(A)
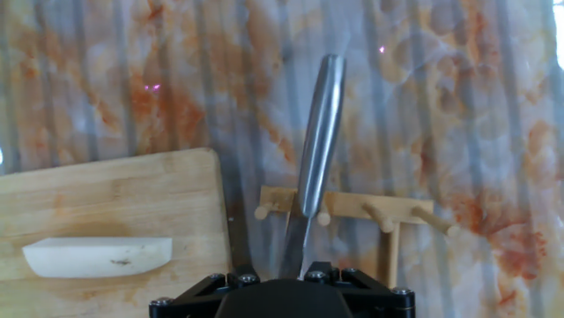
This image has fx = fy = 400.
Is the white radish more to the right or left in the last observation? left
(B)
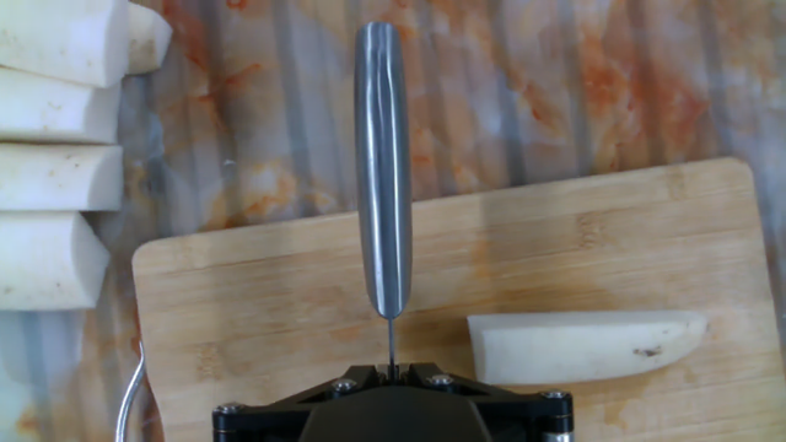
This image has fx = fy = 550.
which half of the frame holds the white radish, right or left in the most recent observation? right
